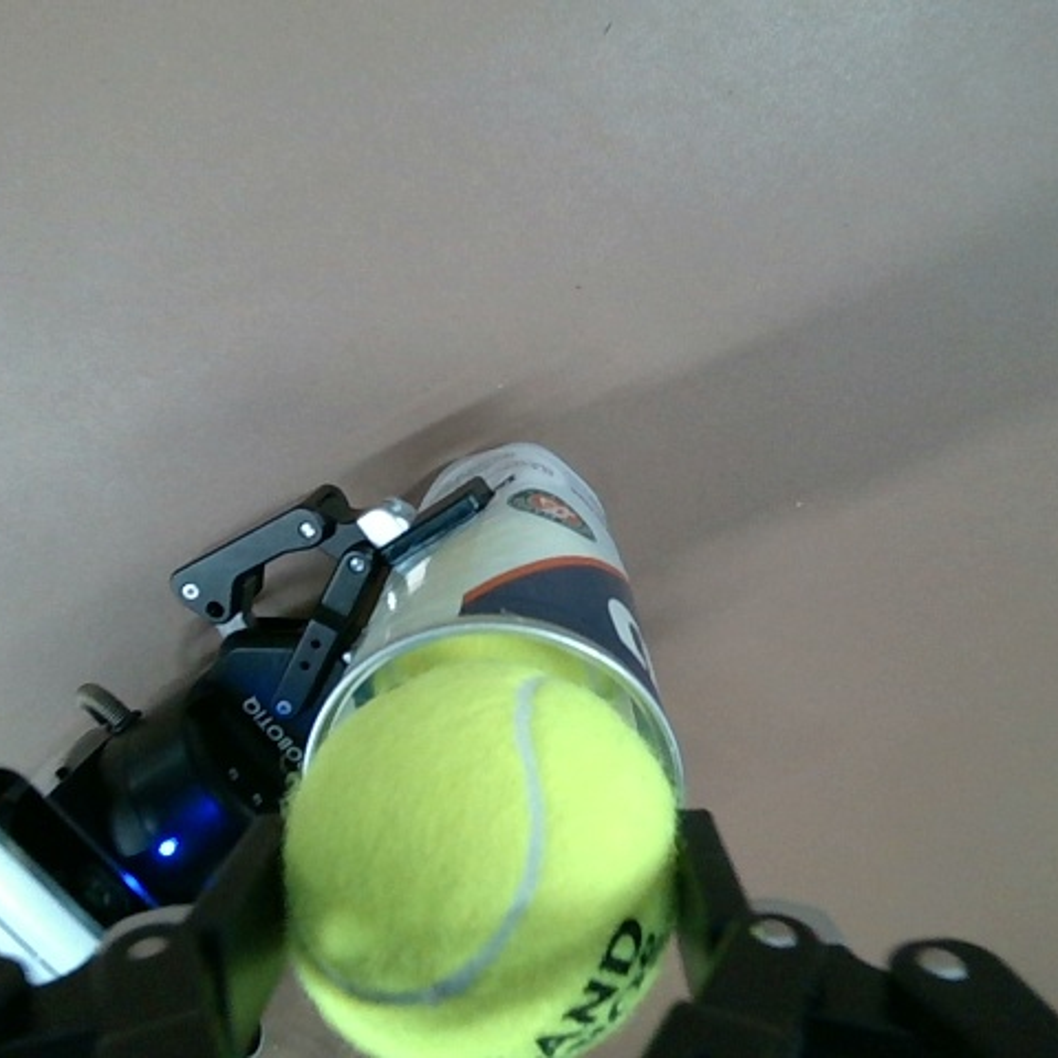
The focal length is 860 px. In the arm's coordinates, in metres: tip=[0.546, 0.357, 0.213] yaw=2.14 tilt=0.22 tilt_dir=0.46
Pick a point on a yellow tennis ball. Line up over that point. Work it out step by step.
Yellow tennis ball: pixel (483, 827)
Going straight down, the gripper lands at: (523, 504)
Error right in the picture ≈ 0.003 m
Error up in the picture ≈ 0.028 m (measured parallel to the ground, though from here the point appears below the landing spot)
Picture right, in the arm's axes = (cos(yaw), sin(yaw)) = (cos(2.14), sin(2.14)) = (-0.539, 0.842)
Picture up, in the arm's axes = (-sin(yaw), cos(yaw)) = (-0.842, -0.539)
Move = error right × picture right + error up × picture up = 0.003 × (-0.539, 0.842) + 0.028 × (-0.842, -0.539) = (-0.025, -0.013) m
Goal = tip + move = (0.546, 0.357) + (-0.025, -0.013) = (0.521, 0.344) m
Distance to move = √((-0.025)² + (-0.013)²) = 0.028 m
Lined up already (within 0.02 m)? 0.028 ≥ 0.02, so no
